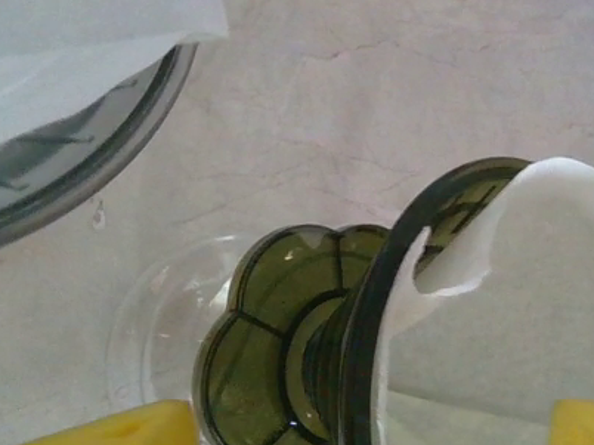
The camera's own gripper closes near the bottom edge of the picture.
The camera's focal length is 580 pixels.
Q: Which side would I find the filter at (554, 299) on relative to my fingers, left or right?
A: right
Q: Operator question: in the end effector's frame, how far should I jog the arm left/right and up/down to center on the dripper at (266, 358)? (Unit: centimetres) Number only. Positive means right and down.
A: [-2.9, 3.5]
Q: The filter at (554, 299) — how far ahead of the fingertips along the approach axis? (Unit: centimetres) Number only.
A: 6.0
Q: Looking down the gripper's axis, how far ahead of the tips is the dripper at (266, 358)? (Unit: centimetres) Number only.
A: 5.9
